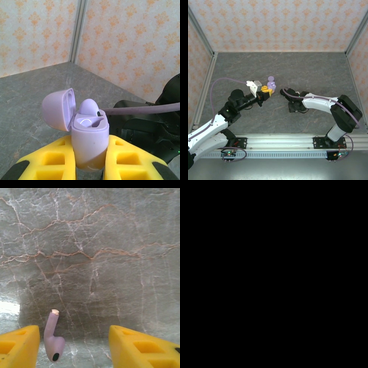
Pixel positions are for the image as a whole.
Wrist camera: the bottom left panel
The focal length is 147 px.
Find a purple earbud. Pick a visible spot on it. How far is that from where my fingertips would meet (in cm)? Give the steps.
Where the fingertips would meet: pixel (74, 331), depth: about 9.3 cm
Purple earbud: pixel (53, 336), depth: about 9.9 cm
Ahead = object depth - fingertip depth = 9.9 - 9.3 = 0.6 cm
Right of the fingertips: about -1.5 cm
Down from the fingertips: about 0.5 cm
Straight-line distance = sqrt(ahead^2 + right^2 + down^2) = sqrt(0.6^2 + (-1.5)^2 + 0.5^2) = 1.7 cm
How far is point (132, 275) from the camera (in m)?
0.096
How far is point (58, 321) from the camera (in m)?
0.101
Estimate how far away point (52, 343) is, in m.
0.095
